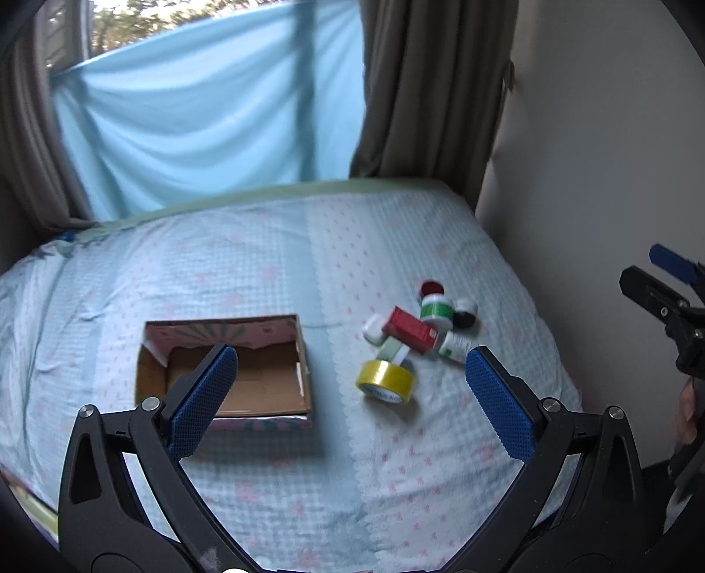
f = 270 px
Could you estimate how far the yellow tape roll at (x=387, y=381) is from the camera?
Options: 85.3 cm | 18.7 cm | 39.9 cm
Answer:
39.9 cm
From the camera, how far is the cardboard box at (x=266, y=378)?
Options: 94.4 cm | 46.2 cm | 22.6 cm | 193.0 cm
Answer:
46.2 cm
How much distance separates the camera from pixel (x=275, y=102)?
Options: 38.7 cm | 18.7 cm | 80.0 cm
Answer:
80.0 cm
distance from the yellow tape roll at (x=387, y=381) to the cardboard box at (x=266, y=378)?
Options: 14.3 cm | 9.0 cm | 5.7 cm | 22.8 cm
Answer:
22.8 cm
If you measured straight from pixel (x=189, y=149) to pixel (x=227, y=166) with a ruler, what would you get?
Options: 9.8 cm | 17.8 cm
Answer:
17.8 cm
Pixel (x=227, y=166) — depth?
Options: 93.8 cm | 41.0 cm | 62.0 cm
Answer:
93.8 cm
